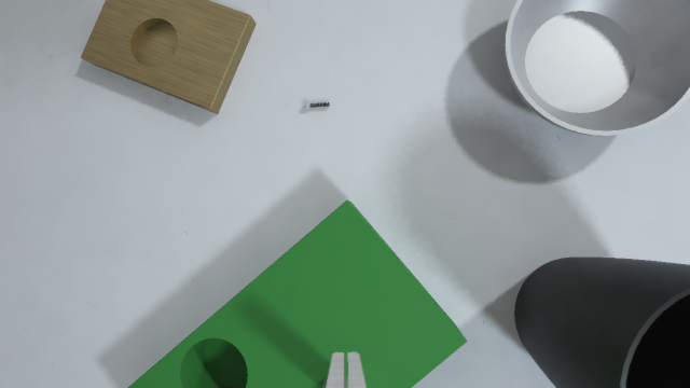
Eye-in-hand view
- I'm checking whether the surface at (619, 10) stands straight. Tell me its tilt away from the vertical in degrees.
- around 48 degrees
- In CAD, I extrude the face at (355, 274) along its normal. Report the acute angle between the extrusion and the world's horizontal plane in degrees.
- around 90 degrees
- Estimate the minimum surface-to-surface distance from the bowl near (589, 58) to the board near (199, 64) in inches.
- around 7 inches
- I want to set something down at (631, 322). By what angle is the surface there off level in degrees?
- around 90 degrees
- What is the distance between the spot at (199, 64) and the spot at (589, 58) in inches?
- around 10 inches
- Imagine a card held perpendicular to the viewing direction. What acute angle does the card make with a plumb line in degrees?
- around 83 degrees
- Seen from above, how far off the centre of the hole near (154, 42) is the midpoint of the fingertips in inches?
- around 9 inches
